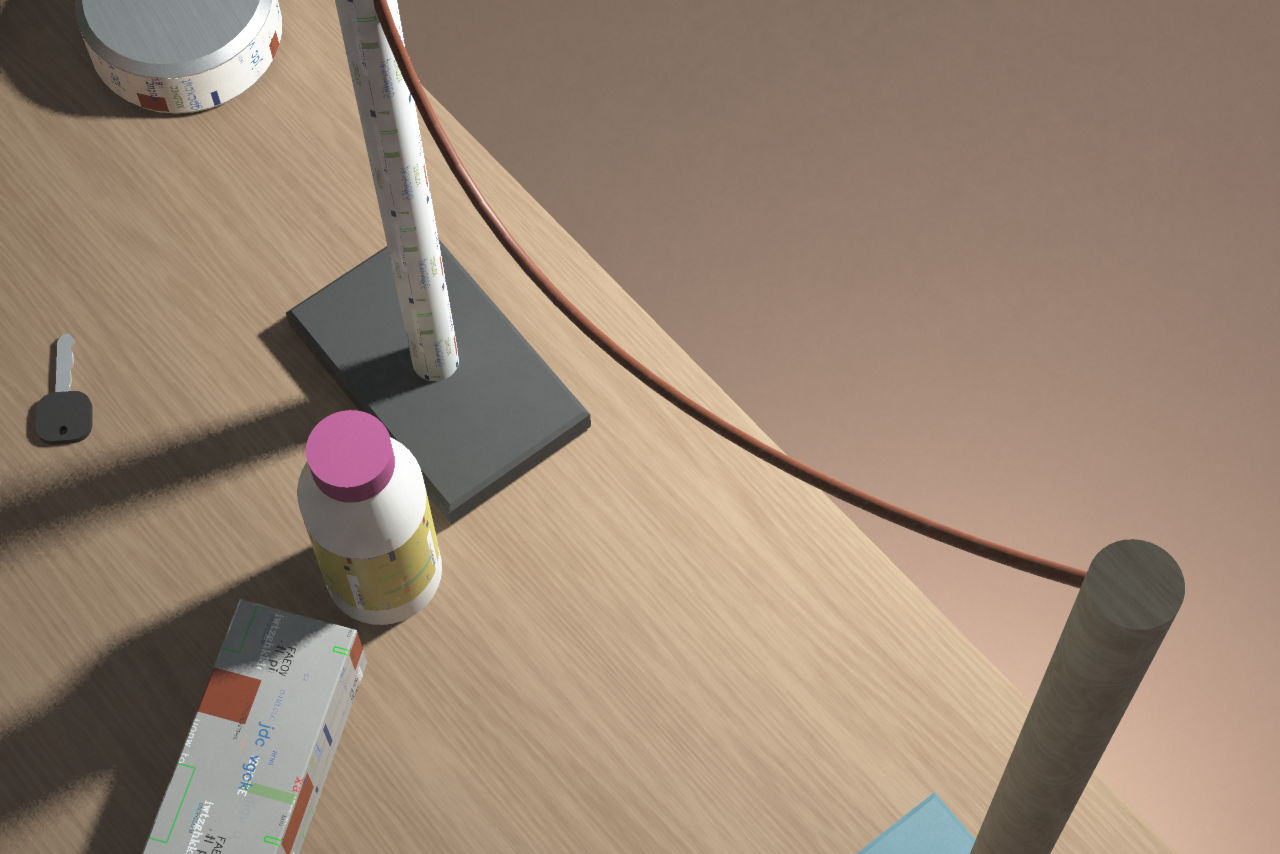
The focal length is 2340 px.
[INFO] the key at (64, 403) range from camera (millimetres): 949
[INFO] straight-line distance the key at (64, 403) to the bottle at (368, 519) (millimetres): 185
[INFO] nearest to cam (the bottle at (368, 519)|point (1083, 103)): bottle at (368, 519)
